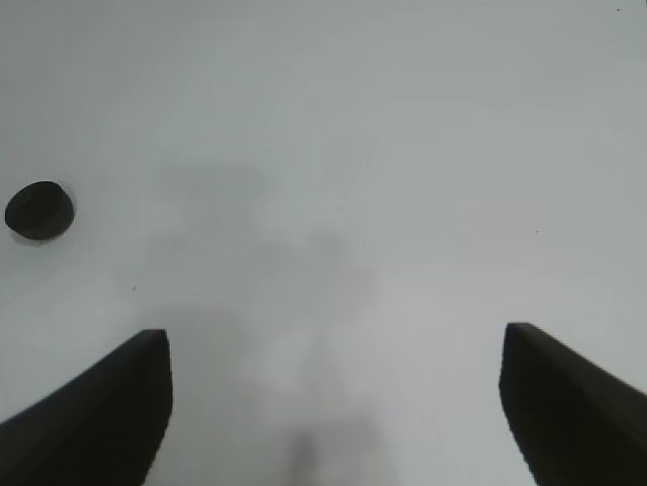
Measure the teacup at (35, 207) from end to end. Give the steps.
True size ≈ 4.6 cm
Endpoints: (19, 191), (62, 234)
Size in the image = √((62 − 19)² + (234 − 191)²) = 61 px
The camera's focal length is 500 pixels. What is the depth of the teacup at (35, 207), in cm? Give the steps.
Depth = focal length × true size / size in the image = 500 × 4.6 / 61 = 37.7 cm
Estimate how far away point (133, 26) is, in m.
0.52
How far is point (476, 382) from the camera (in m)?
0.33
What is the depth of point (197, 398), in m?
0.33
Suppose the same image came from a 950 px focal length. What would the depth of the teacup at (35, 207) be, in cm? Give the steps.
Depth = focal length × true size / size in the image = 950 × 4.6 / 61 = 71.6 cm
